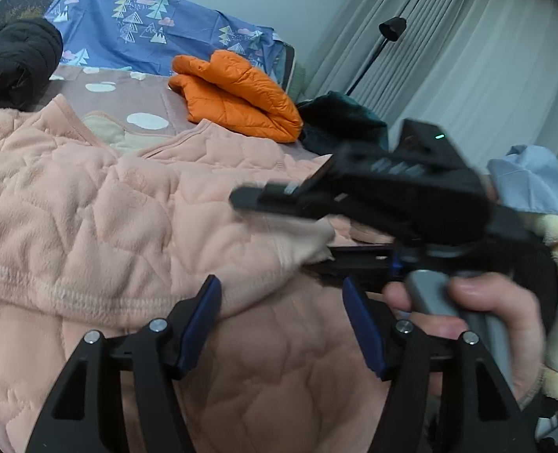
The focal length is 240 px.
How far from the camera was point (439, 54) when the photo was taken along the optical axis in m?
0.792

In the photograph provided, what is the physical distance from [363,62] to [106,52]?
4.420 feet

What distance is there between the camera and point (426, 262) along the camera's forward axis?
11.5cm

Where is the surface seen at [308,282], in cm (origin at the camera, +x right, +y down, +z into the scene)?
(2.1, 4.1, 17.4)

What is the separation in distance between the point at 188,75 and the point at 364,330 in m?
0.487

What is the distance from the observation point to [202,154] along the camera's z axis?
0.849 feet

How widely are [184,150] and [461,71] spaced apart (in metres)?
1.301

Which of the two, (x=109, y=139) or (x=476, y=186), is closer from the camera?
(x=476, y=186)

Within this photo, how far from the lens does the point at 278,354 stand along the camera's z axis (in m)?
0.119

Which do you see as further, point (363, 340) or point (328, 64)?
point (328, 64)

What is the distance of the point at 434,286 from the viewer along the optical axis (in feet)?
0.362

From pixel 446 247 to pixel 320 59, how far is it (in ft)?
5.566

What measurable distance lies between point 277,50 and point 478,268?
1.411 m

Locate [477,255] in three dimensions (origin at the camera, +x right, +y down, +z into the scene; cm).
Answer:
(10.8, 1.7, 9.8)

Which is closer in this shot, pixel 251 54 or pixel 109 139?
pixel 109 139

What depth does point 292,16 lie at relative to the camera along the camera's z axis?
43.15 inches

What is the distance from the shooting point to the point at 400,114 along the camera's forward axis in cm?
103.7

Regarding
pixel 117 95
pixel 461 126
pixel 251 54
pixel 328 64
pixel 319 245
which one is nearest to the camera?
pixel 319 245

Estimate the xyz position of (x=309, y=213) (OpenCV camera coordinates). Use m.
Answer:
(0.016, -0.007, 0.127)

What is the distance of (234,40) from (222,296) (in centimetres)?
127.5

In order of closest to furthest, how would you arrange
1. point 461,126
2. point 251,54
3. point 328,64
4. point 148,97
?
point 148,97 → point 461,126 → point 251,54 → point 328,64

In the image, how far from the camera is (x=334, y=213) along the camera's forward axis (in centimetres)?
12.1

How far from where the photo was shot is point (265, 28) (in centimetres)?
99.6
